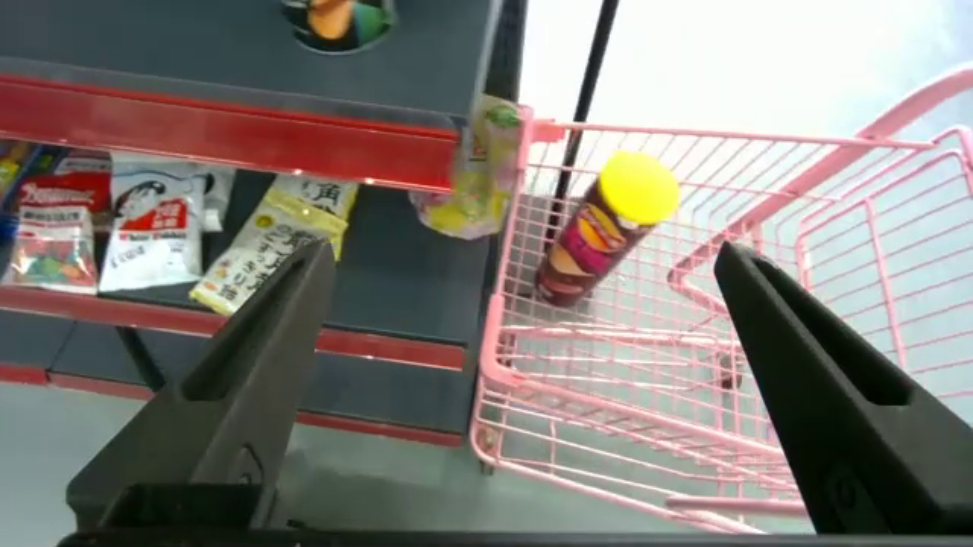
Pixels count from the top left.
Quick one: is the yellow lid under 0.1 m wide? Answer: yep
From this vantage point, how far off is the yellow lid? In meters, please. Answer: The depth is 0.400 m.
